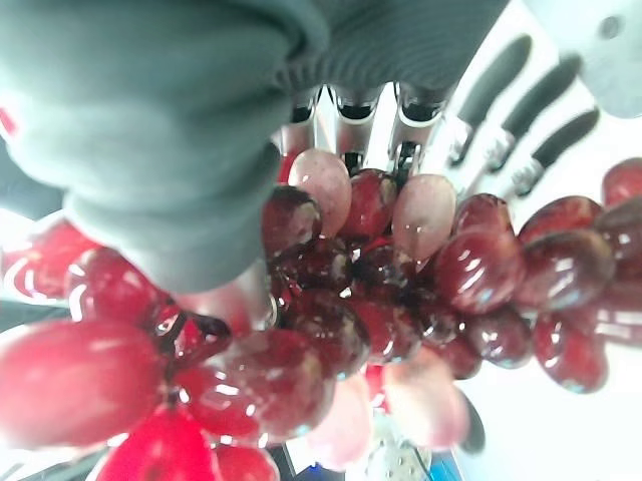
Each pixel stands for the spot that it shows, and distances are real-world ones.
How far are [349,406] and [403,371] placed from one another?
0.078 ft

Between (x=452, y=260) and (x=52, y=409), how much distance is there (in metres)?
0.104

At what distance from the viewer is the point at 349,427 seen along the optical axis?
0.375 ft

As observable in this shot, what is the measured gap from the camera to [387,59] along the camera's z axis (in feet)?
0.213

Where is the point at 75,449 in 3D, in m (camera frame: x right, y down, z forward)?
(-0.045, 0.038, 0.062)

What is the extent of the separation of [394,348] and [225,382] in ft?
0.172

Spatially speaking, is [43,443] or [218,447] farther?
[218,447]

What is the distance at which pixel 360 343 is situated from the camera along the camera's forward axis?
0.088 meters

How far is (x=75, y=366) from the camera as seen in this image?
0.201 feet

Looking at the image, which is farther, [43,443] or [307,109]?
[307,109]

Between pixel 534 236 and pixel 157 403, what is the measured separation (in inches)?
4.70

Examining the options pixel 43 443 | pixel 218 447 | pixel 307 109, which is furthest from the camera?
pixel 307 109

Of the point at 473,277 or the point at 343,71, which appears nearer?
the point at 343,71

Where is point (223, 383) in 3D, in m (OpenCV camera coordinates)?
(-0.018, 0.028, 0.068)

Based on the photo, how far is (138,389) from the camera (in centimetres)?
6.7

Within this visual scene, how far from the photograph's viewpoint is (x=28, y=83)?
0.037 meters

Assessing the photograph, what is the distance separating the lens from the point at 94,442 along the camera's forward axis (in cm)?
6.4

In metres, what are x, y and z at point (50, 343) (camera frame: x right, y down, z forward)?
(-0.050, 0.017, 0.063)

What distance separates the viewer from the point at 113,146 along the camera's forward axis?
0.043 m

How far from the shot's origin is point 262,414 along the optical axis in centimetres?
6.7

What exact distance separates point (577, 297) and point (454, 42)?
76 mm

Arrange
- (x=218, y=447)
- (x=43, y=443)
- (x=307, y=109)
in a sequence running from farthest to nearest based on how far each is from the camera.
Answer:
(x=307, y=109) > (x=218, y=447) > (x=43, y=443)
